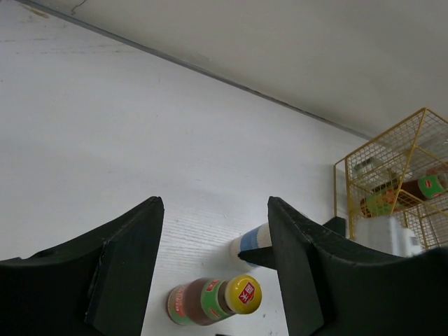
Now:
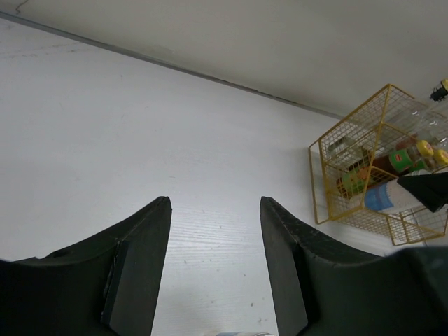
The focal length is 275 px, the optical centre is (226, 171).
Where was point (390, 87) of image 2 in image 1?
[426, 111]
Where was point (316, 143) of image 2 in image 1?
[342, 161]
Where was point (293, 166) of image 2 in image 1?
[317, 182]
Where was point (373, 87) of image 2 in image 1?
[406, 110]
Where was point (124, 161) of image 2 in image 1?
[154, 159]
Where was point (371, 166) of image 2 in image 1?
[399, 189]
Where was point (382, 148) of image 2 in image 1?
[411, 172]
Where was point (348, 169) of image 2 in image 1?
[374, 190]
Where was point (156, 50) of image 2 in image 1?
[194, 57]
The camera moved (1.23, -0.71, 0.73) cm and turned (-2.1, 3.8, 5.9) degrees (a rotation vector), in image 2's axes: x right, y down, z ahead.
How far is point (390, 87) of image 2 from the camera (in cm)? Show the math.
In image 1: (426, 111)
Lens distortion: small
Corrected for the turn = (426, 111) rotated by (2.1, -3.8, -5.9) degrees = (394, 85)
Parallax in x = 394 - 390 = 4 px, too small to triangulate
Depth ≈ 52.7 cm
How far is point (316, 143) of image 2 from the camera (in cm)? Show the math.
In image 1: (342, 161)
Lens distortion: small
Corrected for the turn = (342, 161) rotated by (2.1, -3.8, -5.9) degrees = (319, 141)
Parallax in x = 319 - 316 = 3 px, too small to triangulate
Depth ≈ 72.8 cm
